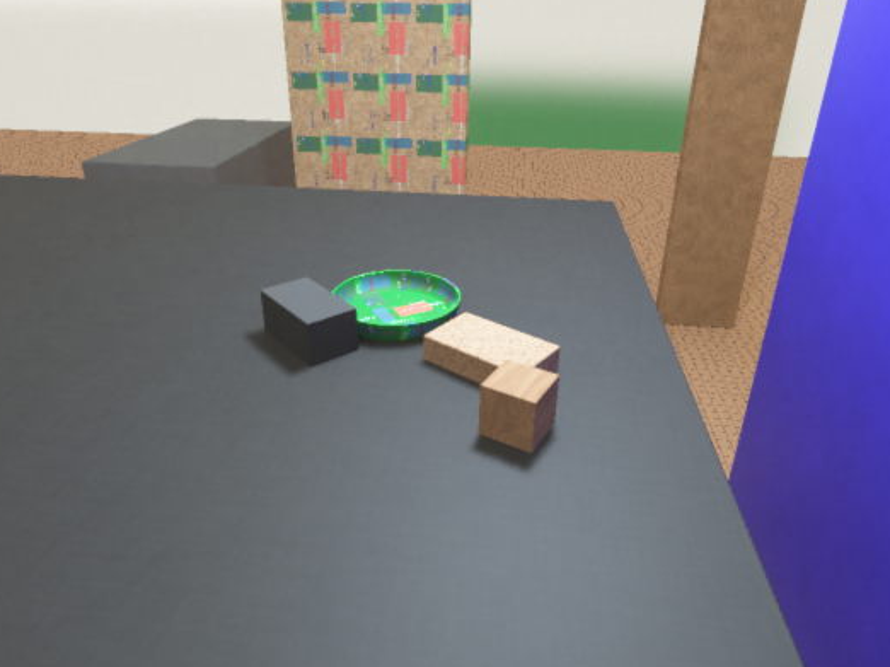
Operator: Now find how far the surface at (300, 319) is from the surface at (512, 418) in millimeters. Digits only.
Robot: 191
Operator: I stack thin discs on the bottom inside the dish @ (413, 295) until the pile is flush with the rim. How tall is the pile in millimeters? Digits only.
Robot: 19
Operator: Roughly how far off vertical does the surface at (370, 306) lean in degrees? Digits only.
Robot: 90
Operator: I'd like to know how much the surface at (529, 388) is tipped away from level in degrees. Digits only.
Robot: 0
